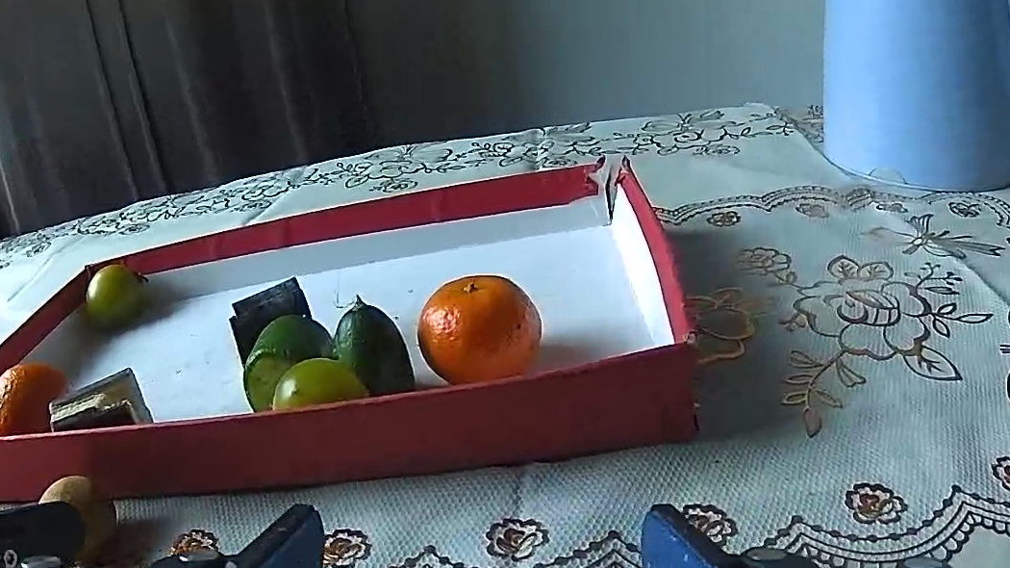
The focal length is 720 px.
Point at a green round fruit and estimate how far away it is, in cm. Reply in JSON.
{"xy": [322, 379], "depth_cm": 22.4}
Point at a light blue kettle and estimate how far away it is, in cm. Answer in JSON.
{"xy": [931, 84], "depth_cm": 35.4}
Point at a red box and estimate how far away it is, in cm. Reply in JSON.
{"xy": [563, 232], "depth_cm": 37.3}
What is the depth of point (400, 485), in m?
0.223
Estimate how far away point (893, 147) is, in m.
0.387
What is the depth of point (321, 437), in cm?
21.3
